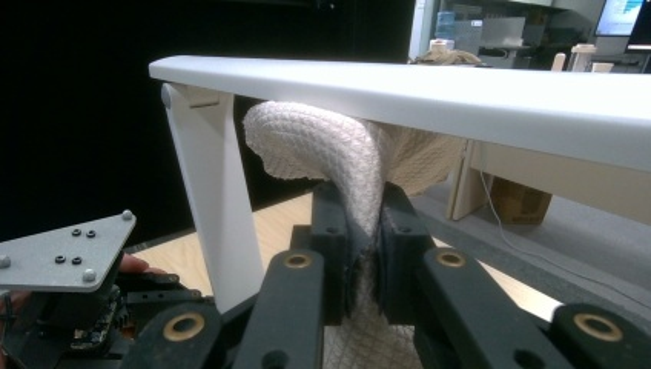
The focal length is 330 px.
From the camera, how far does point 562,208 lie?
2031 mm

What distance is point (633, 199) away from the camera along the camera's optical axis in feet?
4.047

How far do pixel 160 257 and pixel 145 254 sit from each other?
0.089 ft

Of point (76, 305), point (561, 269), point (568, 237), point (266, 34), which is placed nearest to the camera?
point (76, 305)

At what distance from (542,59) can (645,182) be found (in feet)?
12.321

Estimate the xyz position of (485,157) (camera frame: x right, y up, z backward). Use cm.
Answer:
(80.1, 13.4, -165.5)

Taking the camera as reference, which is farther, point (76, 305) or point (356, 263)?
point (76, 305)

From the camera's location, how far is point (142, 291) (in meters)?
0.211

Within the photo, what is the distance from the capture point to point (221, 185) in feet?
0.636

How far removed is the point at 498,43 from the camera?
14.591 feet

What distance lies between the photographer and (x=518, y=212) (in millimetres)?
1813

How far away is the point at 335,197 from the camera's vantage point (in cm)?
8.9

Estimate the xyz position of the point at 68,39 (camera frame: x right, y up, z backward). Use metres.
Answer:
(-0.496, 0.281, -0.641)

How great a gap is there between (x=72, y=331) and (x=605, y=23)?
4975 mm

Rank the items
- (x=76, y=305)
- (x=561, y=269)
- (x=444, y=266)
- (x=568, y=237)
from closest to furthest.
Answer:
(x=444, y=266) → (x=76, y=305) → (x=561, y=269) → (x=568, y=237)

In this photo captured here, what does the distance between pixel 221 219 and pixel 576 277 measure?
1.761 meters

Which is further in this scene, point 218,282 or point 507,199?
point 507,199

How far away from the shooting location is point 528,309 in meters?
0.427

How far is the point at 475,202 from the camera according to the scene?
6.354 ft

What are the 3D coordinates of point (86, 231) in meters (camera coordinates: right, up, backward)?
(-0.115, -0.023, -0.159)

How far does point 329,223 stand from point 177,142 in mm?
128

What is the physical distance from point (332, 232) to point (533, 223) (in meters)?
2.140

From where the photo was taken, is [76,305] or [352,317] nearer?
[352,317]
